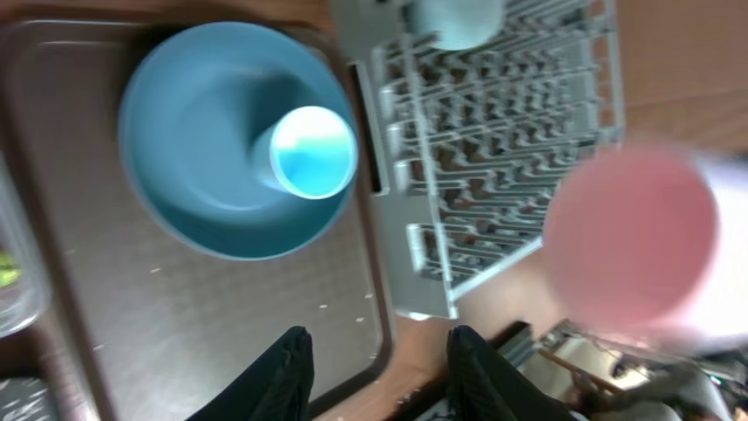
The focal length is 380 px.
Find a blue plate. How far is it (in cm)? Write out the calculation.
Location: (229, 74)
Opposite edges: (237, 22), (237, 259)
Span in pixels = 259 - 22 = 237 px
Real span ≈ 19.8 cm
Distance = focal length × real span / span in pixels = 380 × 19.8 / 237 = 31.7 cm
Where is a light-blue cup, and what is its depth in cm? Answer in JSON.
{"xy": [305, 151], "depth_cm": 35.9}
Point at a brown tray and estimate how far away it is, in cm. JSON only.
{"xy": [178, 313], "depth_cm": 33.7}
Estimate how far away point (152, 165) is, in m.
0.307
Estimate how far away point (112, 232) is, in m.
0.306
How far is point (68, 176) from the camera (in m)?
0.288
